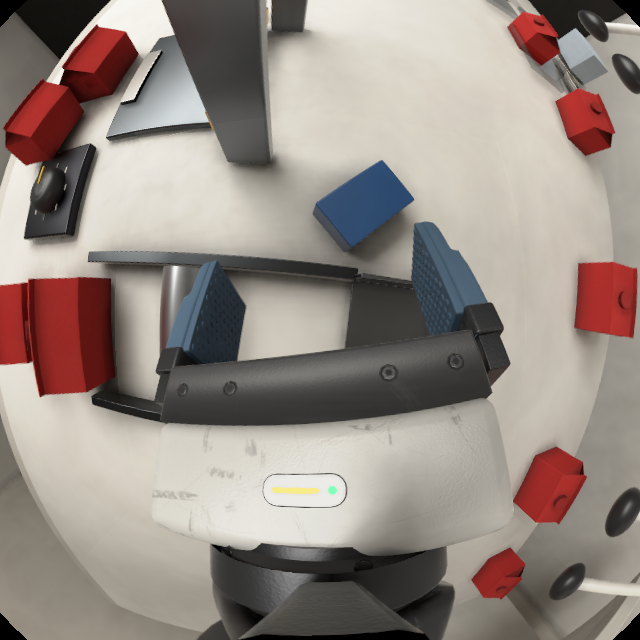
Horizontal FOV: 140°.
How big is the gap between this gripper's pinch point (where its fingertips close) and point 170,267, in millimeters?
141

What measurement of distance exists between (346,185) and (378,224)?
4.9 cm

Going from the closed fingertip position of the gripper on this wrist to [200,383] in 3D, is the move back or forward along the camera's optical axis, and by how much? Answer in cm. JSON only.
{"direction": "back", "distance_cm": 5.7}

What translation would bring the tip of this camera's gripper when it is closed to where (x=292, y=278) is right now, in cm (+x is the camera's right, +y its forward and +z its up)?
(-2.8, 13.7, 1.7)

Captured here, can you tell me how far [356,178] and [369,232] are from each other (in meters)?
0.057

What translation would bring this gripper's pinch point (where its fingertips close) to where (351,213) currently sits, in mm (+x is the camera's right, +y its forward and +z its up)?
(30, 103, 74)

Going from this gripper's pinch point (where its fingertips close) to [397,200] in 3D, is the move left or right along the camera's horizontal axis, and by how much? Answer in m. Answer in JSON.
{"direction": "right", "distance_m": 0.078}

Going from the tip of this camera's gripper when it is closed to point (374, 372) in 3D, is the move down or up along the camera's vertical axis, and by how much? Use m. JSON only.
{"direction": "down", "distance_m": 0.039}

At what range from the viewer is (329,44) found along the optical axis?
23.2 centimetres

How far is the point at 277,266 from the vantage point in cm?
23.5

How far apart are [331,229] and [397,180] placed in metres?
0.088

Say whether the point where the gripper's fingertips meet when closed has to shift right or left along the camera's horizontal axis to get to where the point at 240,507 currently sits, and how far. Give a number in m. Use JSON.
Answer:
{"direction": "left", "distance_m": 0.018}

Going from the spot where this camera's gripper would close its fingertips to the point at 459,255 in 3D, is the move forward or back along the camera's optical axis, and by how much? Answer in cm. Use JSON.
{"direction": "back", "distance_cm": 4.0}

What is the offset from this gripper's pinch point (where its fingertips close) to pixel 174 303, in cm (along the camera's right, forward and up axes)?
(-12.0, 6.5, -1.2)

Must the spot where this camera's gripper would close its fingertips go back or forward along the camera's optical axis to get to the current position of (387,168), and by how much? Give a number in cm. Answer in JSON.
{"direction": "forward", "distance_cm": 10.2}

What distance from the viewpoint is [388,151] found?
263 millimetres

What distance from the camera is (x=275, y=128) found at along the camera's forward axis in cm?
24.4

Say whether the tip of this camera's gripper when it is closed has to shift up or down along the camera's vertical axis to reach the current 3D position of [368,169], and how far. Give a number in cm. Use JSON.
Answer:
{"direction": "up", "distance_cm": 12.4}

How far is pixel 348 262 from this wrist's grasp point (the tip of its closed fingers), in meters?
0.150

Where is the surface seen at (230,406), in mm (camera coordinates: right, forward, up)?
(-24, 65, -23)
